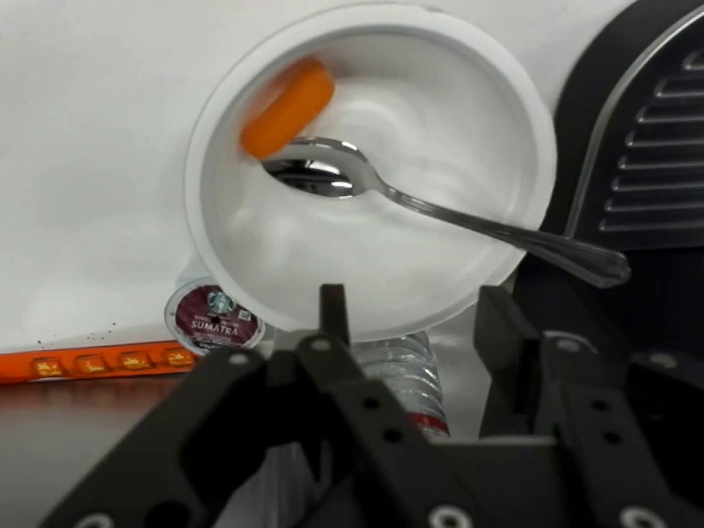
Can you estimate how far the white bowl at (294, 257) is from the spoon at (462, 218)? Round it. Approximately 9cm.
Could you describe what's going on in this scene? A dark gripper is positioned over a white bowl holding a spoon and an orange piece that looks like a baby carrot. Around the bowl are a Starbucks Sumatra coffee pod, an orange wrapper-like strip, part of a clear plastic bottle and a black ridged surface.
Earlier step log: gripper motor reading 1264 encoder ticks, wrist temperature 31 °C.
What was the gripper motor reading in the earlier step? The gripper motor reading was 1264 encoder ticks.
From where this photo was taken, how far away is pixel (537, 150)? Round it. Its depth is about 24cm.
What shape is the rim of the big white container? Its rim is round.
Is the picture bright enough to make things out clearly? Yes, it's fairly well lit.
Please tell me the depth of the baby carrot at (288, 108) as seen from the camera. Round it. Estimated at 24cm.
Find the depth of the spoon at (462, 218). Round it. About 27cm.
